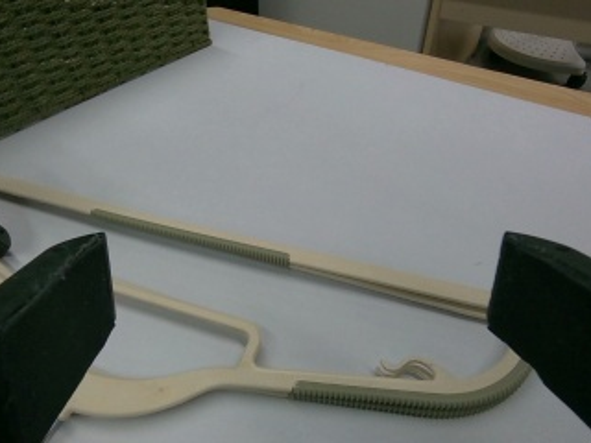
Q1. Work out how far the shoulders located at [191, 239] is from the camera's viewpoint. (in inches)
A1. 10.4

Q2. Does the camera see the spot at [229, 336] from a shorter distance than the spot at [499, 115]? True or false?
A2. true

Q3. What is the depth value of the spot at [407, 338], in inches?
A3. 8.4

Q4. how about the spot at [274, 257], is it farther than 15 inches from the camera
True or false?
A4. false

Q5. Find the real distance, not the image one, between the spot at [229, 336] and the shoulders located at [191, 239]. (in inches)
A5. 3.1

Q6. Would the spot at [405, 263] be farther from the viewpoint than the spot at [63, 362]? True or false?
A6. true

Q7. What's the camera depth reading for the spot at [235, 403], in inches?
A7. 7.4

